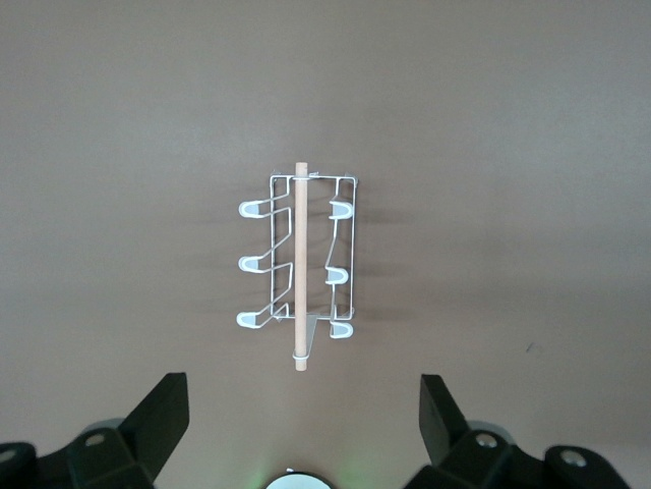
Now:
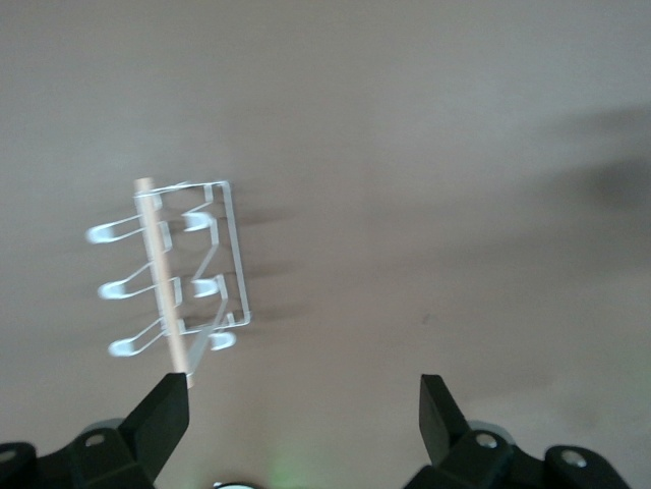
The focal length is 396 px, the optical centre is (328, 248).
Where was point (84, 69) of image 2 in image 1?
[246, 58]
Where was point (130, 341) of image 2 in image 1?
[255, 315]
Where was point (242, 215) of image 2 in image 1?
[364, 213]
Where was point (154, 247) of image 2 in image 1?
[299, 228]
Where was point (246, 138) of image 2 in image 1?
[382, 138]
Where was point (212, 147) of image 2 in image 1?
[347, 143]
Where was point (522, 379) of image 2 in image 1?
[630, 435]
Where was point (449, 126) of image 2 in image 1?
[593, 152]
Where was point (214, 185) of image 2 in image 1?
[342, 180]
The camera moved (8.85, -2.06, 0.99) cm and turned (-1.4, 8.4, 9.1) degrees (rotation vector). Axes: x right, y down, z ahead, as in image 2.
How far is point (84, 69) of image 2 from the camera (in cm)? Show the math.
Match in image 1: (246, 58)
Lens distortion: small
Corrected for the turn = (246, 58) rotated by (1.4, -8.4, -9.1) degrees = (150, 57)
Disparity in x = 150 − 84 = 66 px
Pixels from centre = 150 − 328 = -178 px
Depth = (focal length × move right − pixels from centre × move ahead) ÷ disparity = (396 × 8.85 − (-178) × 0.99) ÷ 66 = (3504.6 − (-176.22)) ÷ 66 = 3680.82 ÷ 66 = 55.8 cm
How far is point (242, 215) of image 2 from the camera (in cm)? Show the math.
Match in image 1: (364, 213)
Lens distortion: small
Corrected for the turn = (364, 213) rotated by (1.4, -8.4, -9.1) degrees = (299, 203)
Disparity in x = 299 − 242 = 57 px
Pixels from centre = 299 − 328 = -29 px
Depth = (focal length × move right − pixels from centre × move ahead) ÷ disparity = (396 × 8.85 − (-29) × 0.99) ÷ 57 = (3504.6 − (-28.71)) ÷ 57 = 3533.31 ÷ 57 = 62.0 cm
